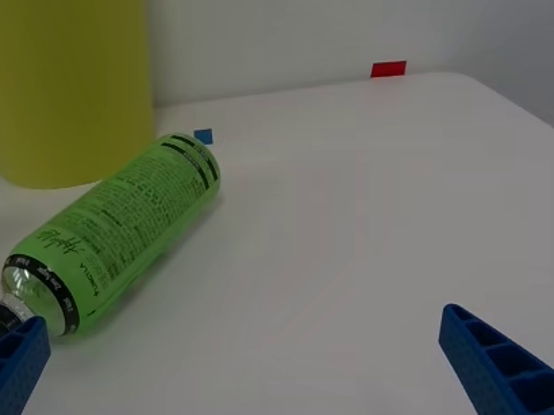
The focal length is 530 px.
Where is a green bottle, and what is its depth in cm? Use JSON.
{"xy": [112, 235], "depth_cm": 31.3}
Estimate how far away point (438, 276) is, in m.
0.336
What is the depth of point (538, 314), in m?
0.300
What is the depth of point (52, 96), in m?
0.432
